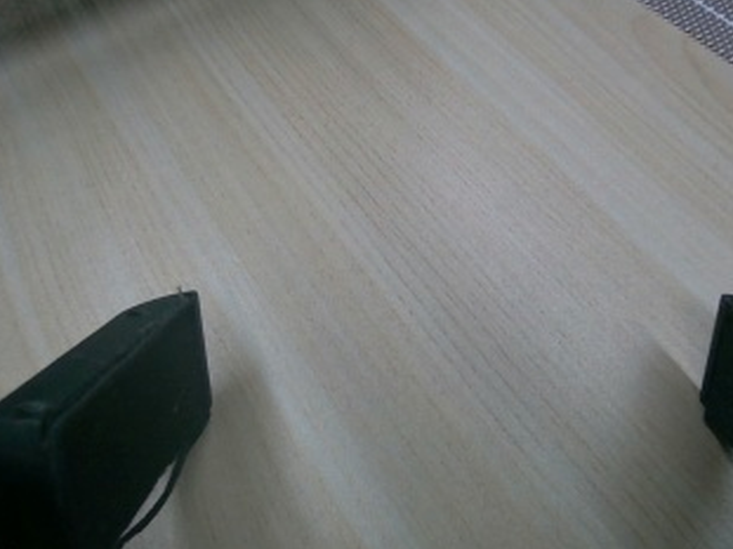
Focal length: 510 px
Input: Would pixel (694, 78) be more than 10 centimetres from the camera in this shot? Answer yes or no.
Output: yes
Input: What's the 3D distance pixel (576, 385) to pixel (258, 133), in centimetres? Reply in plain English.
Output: The distance of pixel (576, 385) from pixel (258, 133) is about 10.2 centimetres.
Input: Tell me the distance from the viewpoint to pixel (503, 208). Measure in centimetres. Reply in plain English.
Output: Relative to the camera, pixel (503, 208) sits at a depth of 12.1 centimetres.
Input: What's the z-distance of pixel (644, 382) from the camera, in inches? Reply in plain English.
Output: From where the picture was taken, pixel (644, 382) is about 3.9 inches away.
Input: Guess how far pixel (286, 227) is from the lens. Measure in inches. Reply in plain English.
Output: Measured from the camera, pixel (286, 227) is 4.9 inches away.
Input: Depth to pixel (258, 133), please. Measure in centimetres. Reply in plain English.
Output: Along the camera's viewing axis, pixel (258, 133) is 14.1 centimetres out.
